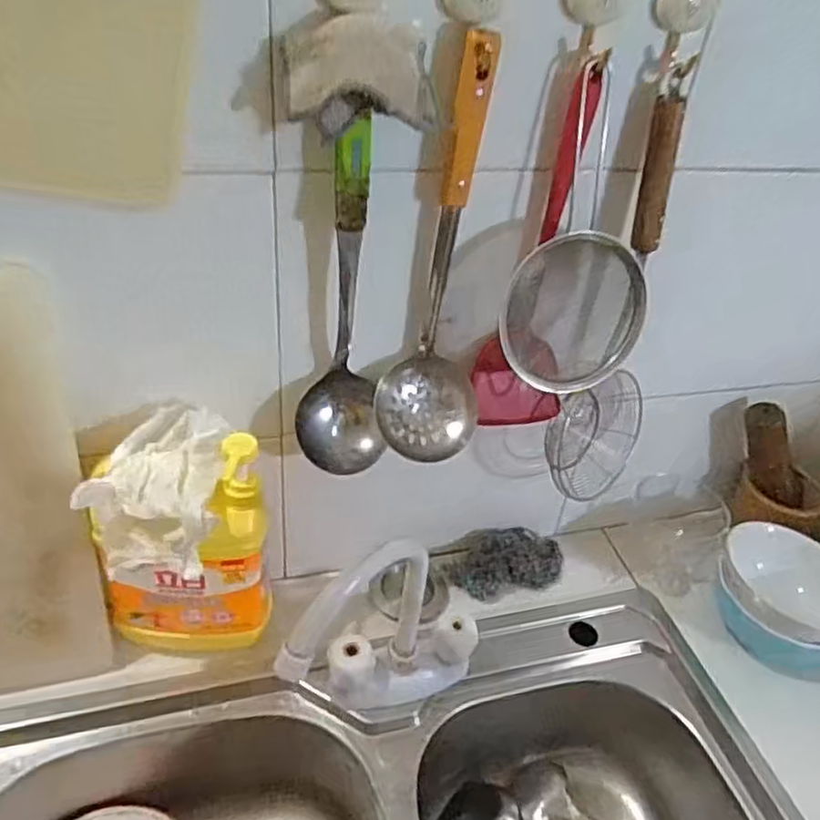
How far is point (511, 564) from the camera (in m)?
0.79
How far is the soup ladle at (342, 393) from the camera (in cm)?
56.3
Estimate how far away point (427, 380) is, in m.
0.53
